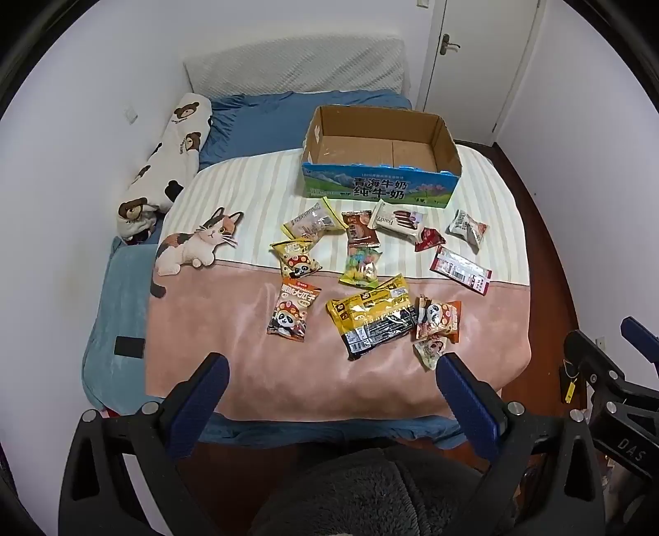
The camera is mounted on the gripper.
Input: Where along the depth axis is the spot at pixel column 300, row 334, counting from the camera, in centimetres?
Output: 44.7 cm
Input: Can you see whether the spot at pixel column 228, row 87 or the spot at pixel column 212, row 344 is farther from the camera?
Output: the spot at pixel column 228, row 87
Input: Please determine whether the spot at pixel column 531, row 151 is closer to the camera than the spot at pixel column 165, row 384. Reply YES or NO.
Output: NO
